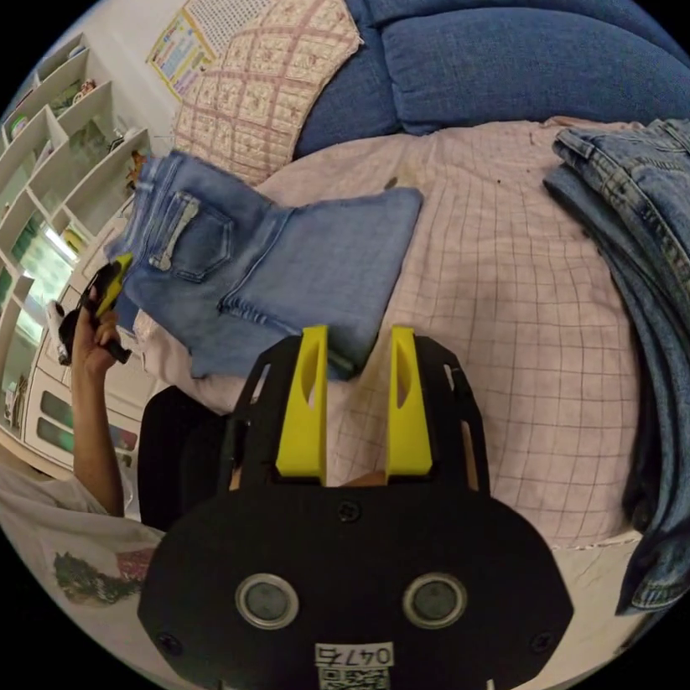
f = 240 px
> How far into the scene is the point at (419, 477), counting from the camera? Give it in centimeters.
The depth is 6.0 cm.
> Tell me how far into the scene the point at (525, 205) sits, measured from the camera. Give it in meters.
Roughly 0.219 m from the viewpoint.
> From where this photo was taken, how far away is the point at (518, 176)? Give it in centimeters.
Roughly 24.6 cm from the viewpoint.
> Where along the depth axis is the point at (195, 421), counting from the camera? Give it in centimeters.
About 33.5 cm from the camera.
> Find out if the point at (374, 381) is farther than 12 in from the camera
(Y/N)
N
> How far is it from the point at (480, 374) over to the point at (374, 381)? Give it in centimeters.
Looks like 9.6 cm.
